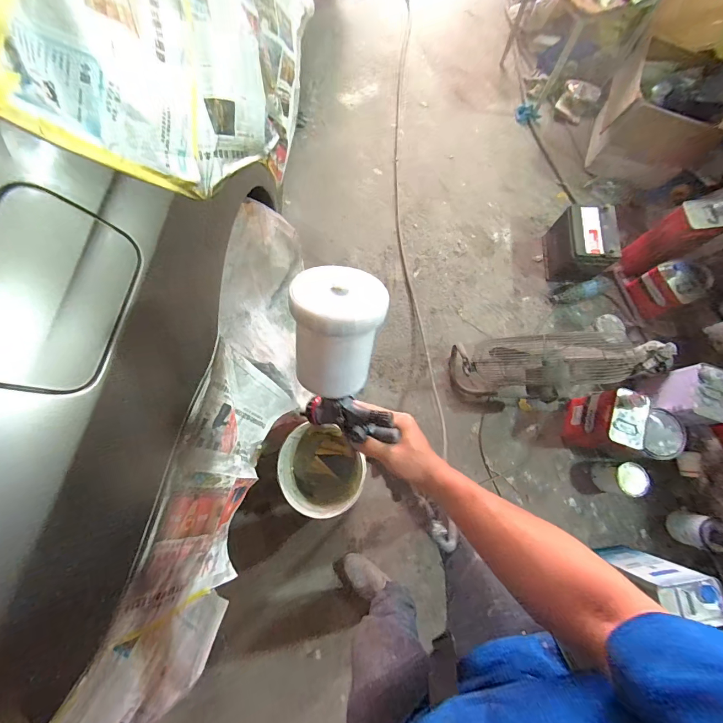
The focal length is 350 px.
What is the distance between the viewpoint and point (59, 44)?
409 mm

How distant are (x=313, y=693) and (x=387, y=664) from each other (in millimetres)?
714

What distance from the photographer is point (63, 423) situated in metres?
0.436

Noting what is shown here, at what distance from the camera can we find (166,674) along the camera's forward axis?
2.247ft

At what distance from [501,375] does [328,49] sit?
1.613m

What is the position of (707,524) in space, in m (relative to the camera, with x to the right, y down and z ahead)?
(1.114, 0.524, 1.125)

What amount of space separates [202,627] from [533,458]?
3.656 feet

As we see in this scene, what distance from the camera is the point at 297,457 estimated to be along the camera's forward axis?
117.8 centimetres

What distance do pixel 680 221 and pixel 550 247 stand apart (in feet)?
1.251

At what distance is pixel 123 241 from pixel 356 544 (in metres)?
1.097

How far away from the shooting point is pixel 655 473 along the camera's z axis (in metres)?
1.315

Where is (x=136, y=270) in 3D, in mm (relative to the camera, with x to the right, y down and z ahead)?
(-322, -130, 499)

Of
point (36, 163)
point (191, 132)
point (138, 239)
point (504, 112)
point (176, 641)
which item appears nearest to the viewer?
point (36, 163)

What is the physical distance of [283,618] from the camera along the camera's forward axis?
1.131m

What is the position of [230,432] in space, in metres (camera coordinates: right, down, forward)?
(-0.288, 0.156, 0.768)

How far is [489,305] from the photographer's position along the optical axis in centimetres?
137.3

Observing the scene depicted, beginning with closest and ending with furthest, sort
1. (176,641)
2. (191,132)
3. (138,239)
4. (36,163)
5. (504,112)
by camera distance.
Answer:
(36,163), (138,239), (191,132), (176,641), (504,112)

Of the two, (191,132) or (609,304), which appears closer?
(191,132)

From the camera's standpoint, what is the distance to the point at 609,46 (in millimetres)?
1389

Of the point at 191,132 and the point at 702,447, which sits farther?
the point at 702,447

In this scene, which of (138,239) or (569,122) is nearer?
(138,239)

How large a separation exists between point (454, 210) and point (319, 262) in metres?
0.590

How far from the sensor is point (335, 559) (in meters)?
1.165
